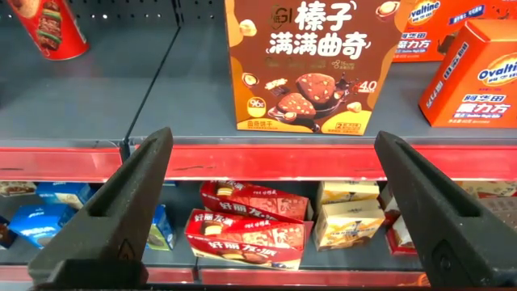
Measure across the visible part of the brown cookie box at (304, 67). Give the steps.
Actual span ≈ 12.9 cm
Opposite edges: (231, 67), (388, 67)
Apparent span = 388 - 231 = 157 px
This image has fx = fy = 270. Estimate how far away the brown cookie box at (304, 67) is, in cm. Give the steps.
Distance = focal length * actual span / apparent span = 270 * 12.9 / 157 = 22.2 cm
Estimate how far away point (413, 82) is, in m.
0.34
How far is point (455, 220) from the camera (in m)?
0.07
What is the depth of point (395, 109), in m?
0.31
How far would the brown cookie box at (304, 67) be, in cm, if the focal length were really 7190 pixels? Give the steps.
Distance = focal length * actual span / apparent span = 7190 * 12.9 / 157 = 590.8 cm
